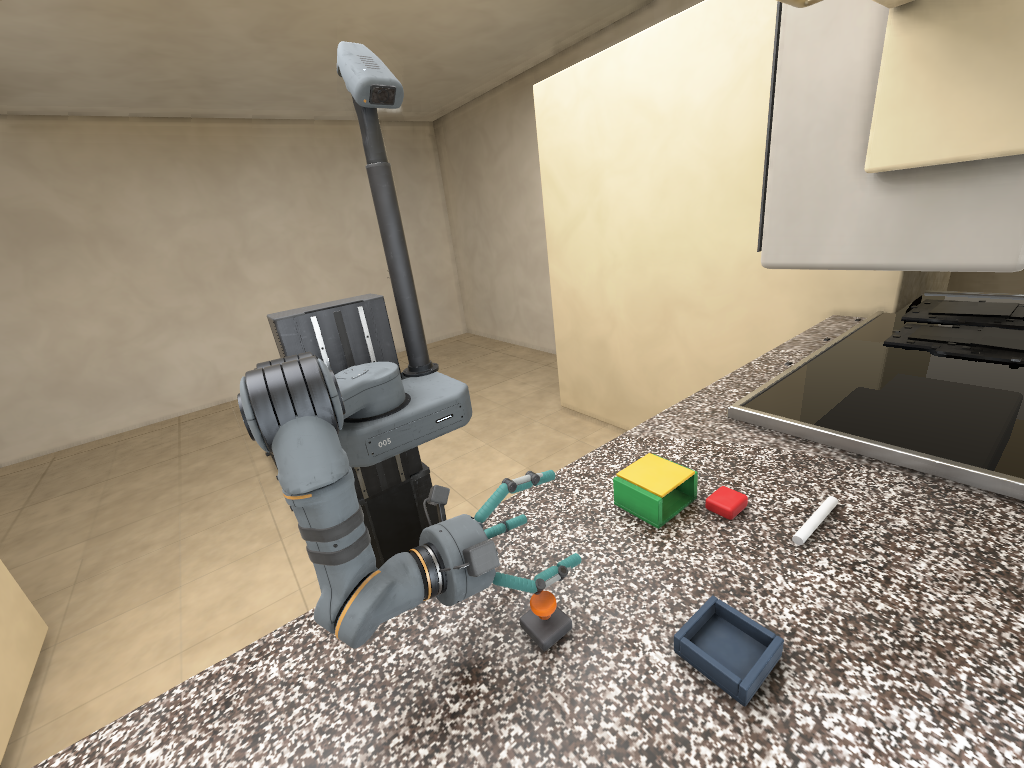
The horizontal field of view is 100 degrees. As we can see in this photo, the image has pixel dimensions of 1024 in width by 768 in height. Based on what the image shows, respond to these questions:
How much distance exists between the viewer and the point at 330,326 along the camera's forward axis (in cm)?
91.1

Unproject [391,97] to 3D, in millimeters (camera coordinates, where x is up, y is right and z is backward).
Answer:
(547, -230, -820)

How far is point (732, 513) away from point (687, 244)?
1794 millimetres

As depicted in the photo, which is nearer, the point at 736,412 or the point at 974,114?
the point at 974,114

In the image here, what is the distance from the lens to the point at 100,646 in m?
1.799

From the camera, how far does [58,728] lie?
1.495m

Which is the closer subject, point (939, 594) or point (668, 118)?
point (939, 594)

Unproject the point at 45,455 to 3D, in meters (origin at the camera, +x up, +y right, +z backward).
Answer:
(-0.634, -4.140, -3.812)

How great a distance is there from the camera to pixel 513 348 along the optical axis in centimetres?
514.1

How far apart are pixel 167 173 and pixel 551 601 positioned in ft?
16.735

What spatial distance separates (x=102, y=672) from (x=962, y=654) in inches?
101.04

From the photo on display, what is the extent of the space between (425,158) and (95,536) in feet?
15.682

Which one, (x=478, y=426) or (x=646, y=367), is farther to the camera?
(x=478, y=426)

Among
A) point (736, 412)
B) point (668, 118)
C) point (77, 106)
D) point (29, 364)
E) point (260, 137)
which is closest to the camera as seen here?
point (736, 412)

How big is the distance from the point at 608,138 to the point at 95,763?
2.772 m

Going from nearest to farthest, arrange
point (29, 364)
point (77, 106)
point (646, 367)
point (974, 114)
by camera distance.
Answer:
point (974, 114)
point (646, 367)
point (77, 106)
point (29, 364)

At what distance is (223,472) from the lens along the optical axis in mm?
3106

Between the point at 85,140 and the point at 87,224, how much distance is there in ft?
2.198

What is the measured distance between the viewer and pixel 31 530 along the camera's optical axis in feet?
8.852

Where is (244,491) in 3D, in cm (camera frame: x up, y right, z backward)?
(-70.7, -175.8, -282.4)

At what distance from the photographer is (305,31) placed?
8.552 feet

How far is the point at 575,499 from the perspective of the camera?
2.805ft

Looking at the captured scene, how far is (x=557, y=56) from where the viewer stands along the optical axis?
11.537 ft
